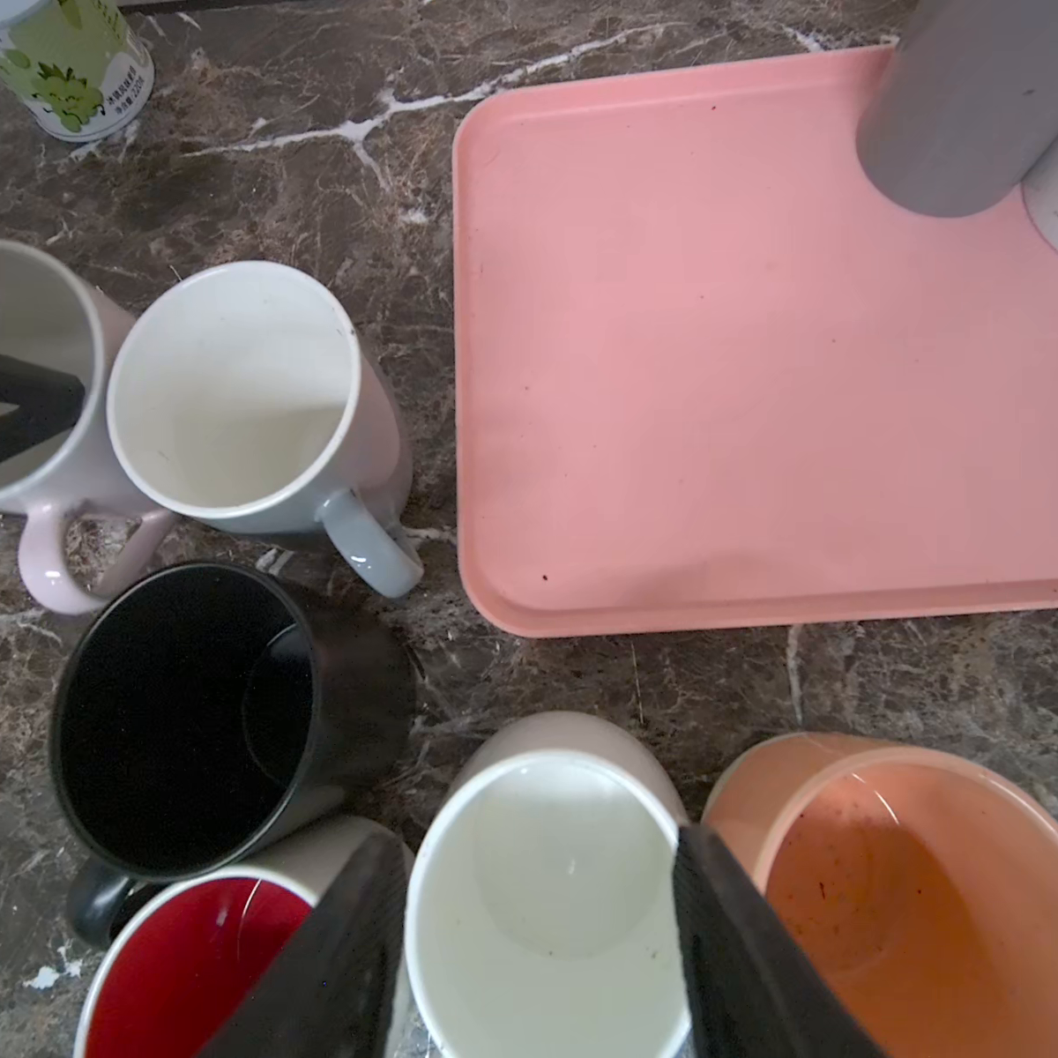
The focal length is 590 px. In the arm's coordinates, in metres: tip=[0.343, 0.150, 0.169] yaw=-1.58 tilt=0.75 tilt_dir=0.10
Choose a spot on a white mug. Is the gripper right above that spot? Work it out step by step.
White mug: pixel (547, 881)
Going straight down, the gripper lands at: (572, 763)
Offset right in the picture ~ -0.012 m
Offset up in the picture ~ -0.041 m
Picture right, in the arm's axes = (cos(yaw), sin(yaw)) = (cos(-1.58), sin(-1.58)) = (-0.009, -1.000)
Picture up, in the arm's axes = (-sin(yaw), cos(yaw)) = (1.000, -0.009)
Move = offset right * picture right + offset up * picture up = -0.012 * (-0.009, -1.000) + (-0.041) * (1.000, -0.009) = (-0.041, 0.012) m
Target = tip + move = (0.343, 0.150) + (-0.041, 0.012) = (0.302, 0.162) m
Distance to move = sqrt((-0.041)**2 + 0.012**2) = 0.043 m
Lined up (within 0.02 m)? 0.043 >= 0.02, so no
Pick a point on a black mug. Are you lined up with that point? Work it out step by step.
Black mug: pixel (179, 714)
Going straight down, the gripper lands at: (572, 763)
Offset right in the picture ~ -0.140 m
Offset up in the picture ~ 0.020 m
Picture right, in the arm's axes = (cos(yaw), sin(yaw)) = (cos(-1.58), sin(-1.58)) = (-0.009, -1.000)
Picture up, in the arm's axes = (-sin(yaw), cos(yaw)) = (1.000, -0.009)
Move = offset right * picture right + offset up * picture up = -0.140 * (-0.009, -1.000) + 0.020 * (1.000, -0.009) = (0.021, 0.140) m
Target = tip + move = (0.343, 0.150) + (0.021, 0.140) = (0.364, 0.290) m
Distance to move = sqrt(0.021**2 + 0.140**2) = 0.142 m
Lined up (within 0.02 m)? 0.142 >= 0.02, so no
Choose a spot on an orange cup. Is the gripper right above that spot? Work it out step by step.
Orange cup: pixel (933, 914)
Going straight down, the gripper lands at: (572, 763)
Offset right in the picture ~ 0.123 m
Offset up in the picture ~ -0.044 m
Picture right, in the arm's axes = (cos(yaw), sin(yaw)) = (cos(-1.58), sin(-1.58)) = (-0.009, -1.000)
Picture up, in the arm's axes = (-sin(yaw), cos(yaw)) = (1.000, -0.009)
Move = offset right * picture right + offset up * picture up = 0.123 * (-0.009, -1.000) + (-0.044) * (1.000, -0.009) = (-0.045, -0.123) m
Target = tip + move = (0.343, 0.150) + (-0.045, -0.123) = (0.298, 0.027) m
Distance to move = sqrt((-0.045)**2 + (-0.123)**2) = 0.131 m
Lined up (within 0.02 m)? 0.131 >= 0.02, so no
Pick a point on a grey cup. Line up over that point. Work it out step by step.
Grey cup: pixel (958, 109)
Going straight down, the gripper lands at: (572, 763)
Offset right in the picture ~ 0.169 m
Offset up in the picture ~ 0.245 m
Picture right, in the arm's axes = (cos(yaw), sin(yaw)) = (cos(-1.58), sin(-1.58)) = (-0.009, -1.000)
Picture up, in the arm's axes = (-sin(yaw), cos(yaw)) = (1.000, -0.009)
Move = offset right * picture right + offset up * picture up = 0.169 * (-0.009, -1.000) + 0.245 * (1.000, -0.009) = (0.243, -0.171) m
Target = tip + move = (0.343, 0.150) + (0.243, -0.171) = (0.586, -0.021) m
Distance to move = sqrt(0.243**2 + (-0.171)**2) = 0.297 m
Lined up to begin with (within 0.02 m)? 0.297 >= 0.02, so no
